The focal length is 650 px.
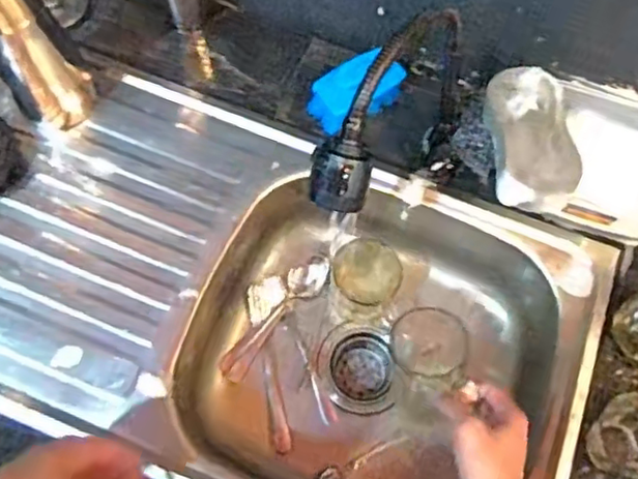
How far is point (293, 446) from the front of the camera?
76.3 centimetres

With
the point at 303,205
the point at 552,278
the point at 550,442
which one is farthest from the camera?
the point at 303,205

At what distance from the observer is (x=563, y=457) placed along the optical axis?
64.2cm

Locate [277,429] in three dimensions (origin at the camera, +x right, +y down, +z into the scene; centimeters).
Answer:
(-4.6, 21.2, 75.6)

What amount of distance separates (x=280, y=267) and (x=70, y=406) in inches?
11.08

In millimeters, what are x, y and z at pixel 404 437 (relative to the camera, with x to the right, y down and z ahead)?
(96, 218, 742)

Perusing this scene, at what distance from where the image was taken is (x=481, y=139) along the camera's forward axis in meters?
0.73

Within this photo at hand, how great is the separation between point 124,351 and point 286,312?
0.20 meters

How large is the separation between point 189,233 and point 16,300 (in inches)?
7.41

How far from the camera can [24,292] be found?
27.81 inches

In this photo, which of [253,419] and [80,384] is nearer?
[80,384]

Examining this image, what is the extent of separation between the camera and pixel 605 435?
657 mm

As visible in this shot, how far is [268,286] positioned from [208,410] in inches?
6.50

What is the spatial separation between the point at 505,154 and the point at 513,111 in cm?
5.6

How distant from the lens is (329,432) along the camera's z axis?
0.78 meters

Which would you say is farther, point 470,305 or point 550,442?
point 470,305

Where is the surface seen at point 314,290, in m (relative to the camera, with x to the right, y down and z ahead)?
(-0.005, 0.060, 0.807)

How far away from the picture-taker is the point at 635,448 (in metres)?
0.64

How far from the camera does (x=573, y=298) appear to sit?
2.303 feet

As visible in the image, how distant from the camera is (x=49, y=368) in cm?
66.1

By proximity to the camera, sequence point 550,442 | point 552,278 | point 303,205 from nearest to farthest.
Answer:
point 550,442, point 552,278, point 303,205

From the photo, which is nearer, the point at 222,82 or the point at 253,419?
the point at 253,419

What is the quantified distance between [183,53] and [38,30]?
0.19 m
